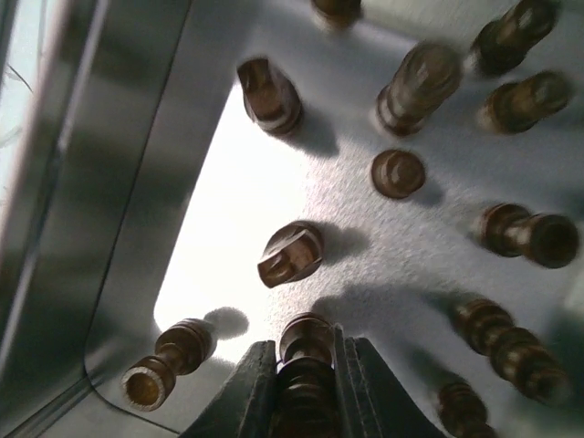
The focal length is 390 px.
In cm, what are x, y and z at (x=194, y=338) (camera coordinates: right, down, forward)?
(-3.3, 4.0, 13.2)

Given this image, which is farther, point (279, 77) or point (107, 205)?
point (107, 205)

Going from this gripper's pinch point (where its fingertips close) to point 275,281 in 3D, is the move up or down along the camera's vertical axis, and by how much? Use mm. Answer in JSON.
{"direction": "up", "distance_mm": 19}

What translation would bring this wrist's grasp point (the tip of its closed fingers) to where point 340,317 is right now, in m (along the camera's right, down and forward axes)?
(0.012, -0.001, 0.040)

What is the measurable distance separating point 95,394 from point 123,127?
98 millimetres

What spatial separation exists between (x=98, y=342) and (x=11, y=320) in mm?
53

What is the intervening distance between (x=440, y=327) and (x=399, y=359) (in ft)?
0.060

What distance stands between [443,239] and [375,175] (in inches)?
1.37

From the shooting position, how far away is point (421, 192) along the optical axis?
0.128 meters

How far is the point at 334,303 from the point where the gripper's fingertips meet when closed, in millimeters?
42

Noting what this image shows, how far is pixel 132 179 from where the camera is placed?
5.34 inches

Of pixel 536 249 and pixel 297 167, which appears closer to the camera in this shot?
pixel 536 249

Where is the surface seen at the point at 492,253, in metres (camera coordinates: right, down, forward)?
(0.066, 0.011, 0.127)

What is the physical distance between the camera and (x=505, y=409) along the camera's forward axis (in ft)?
0.435

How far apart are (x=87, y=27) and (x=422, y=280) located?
0.388 ft

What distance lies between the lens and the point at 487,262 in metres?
0.128

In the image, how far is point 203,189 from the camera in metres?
0.136

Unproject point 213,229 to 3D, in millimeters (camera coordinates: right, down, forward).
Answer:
(-27, 4, 137)

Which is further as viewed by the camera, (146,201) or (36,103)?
(146,201)

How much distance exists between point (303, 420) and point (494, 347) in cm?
6.1

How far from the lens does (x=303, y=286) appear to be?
0.445 feet

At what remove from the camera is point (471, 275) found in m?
0.129

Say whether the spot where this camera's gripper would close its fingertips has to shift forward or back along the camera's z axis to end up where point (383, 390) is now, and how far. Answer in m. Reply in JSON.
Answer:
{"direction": "back", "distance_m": 0.029}

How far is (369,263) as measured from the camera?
132 mm

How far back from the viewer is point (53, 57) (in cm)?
8.4
